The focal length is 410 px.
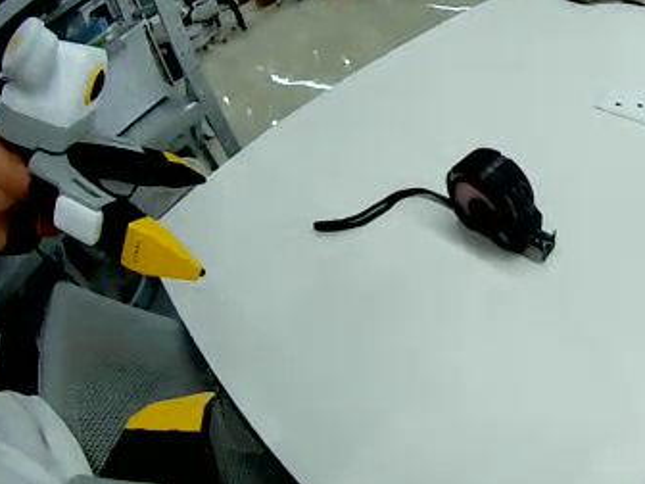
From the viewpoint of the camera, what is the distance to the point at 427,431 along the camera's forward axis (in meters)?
0.29

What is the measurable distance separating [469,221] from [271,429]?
10.87 inches

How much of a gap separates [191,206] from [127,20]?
1.01 meters

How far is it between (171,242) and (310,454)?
0.21 metres

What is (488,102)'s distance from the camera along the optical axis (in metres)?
0.53

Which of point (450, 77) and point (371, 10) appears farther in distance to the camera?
point (371, 10)

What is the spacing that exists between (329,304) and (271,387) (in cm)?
10.1

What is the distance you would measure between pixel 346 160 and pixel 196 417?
1.589 feet

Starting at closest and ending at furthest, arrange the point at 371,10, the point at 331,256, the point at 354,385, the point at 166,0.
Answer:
the point at 354,385, the point at 331,256, the point at 166,0, the point at 371,10

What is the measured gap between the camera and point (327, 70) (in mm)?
2677

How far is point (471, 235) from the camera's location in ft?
1.28

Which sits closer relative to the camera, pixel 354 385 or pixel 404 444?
pixel 404 444

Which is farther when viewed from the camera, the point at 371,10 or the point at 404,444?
the point at 371,10

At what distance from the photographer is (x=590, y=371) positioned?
257mm

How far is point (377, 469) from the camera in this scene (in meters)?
0.28

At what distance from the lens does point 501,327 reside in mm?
316

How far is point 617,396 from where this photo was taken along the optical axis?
234 millimetres

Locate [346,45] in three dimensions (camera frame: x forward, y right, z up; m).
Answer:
(2.899, 0.117, 1.508)

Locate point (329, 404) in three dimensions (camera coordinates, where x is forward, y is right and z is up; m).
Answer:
(0.336, -0.001, -0.140)

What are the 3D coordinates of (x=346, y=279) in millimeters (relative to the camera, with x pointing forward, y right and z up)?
(417, 24, -38)

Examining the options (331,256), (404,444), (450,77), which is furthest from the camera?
(450,77)

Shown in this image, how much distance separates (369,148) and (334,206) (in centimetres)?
11.2

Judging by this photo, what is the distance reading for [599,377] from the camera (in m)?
0.25
